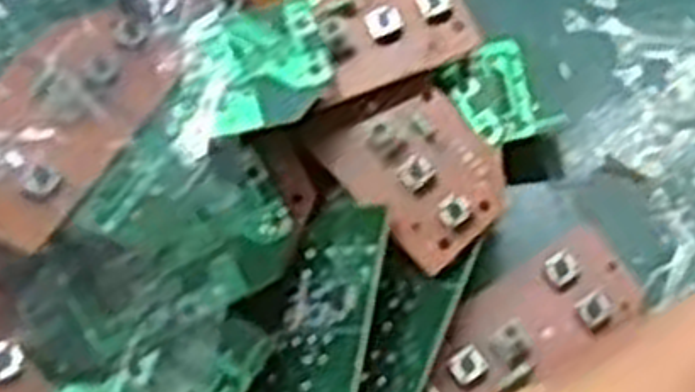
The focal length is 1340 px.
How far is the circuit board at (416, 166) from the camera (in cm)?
29.2
